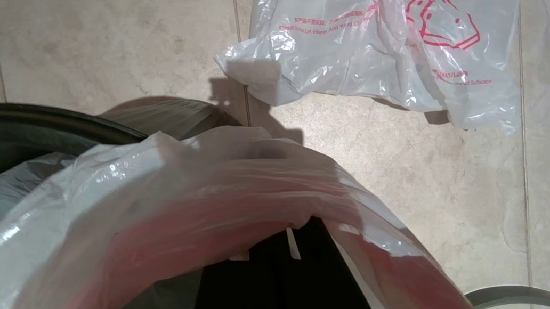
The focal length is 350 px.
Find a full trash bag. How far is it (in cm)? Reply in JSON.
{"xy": [378, 38], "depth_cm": 30.2}
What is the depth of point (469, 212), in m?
0.389
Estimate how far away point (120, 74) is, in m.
0.415
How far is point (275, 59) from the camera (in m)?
0.295
